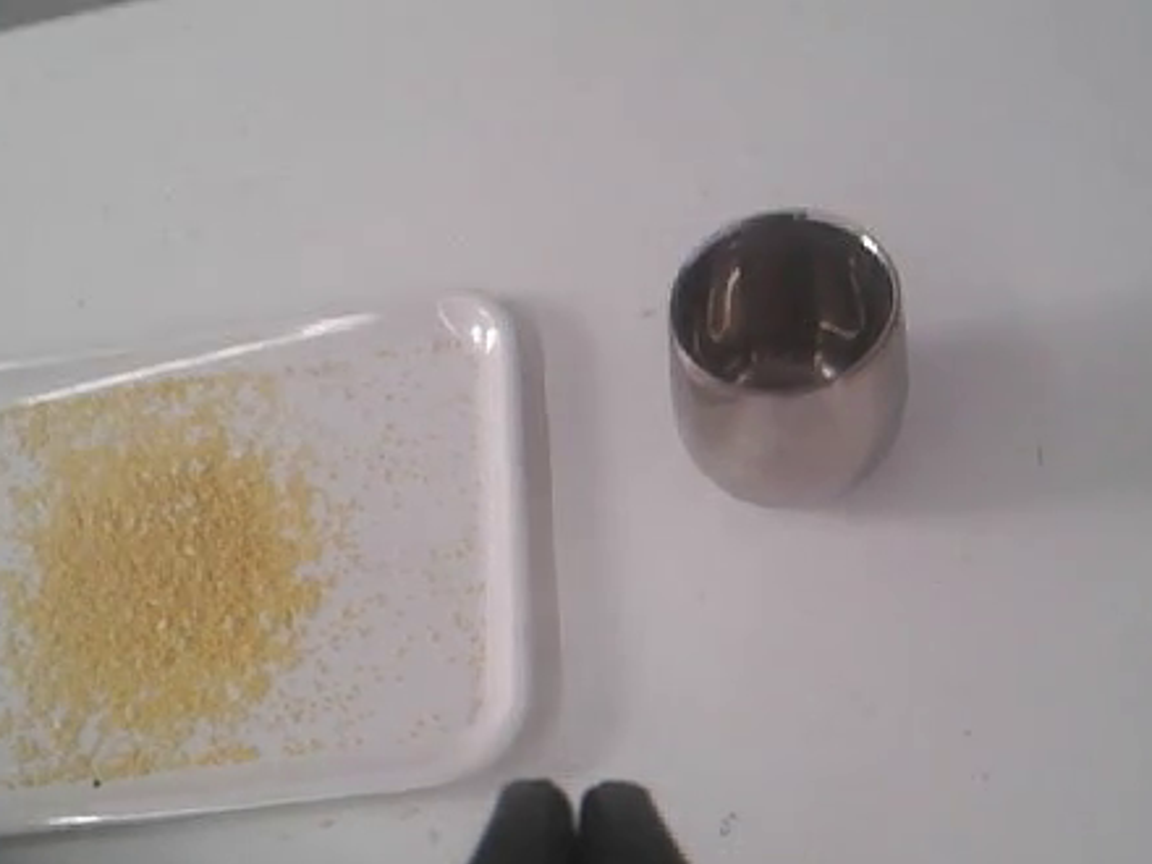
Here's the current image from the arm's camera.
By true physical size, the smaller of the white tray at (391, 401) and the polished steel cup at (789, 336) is the polished steel cup.
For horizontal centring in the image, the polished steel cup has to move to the left.
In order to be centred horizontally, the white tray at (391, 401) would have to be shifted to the right.
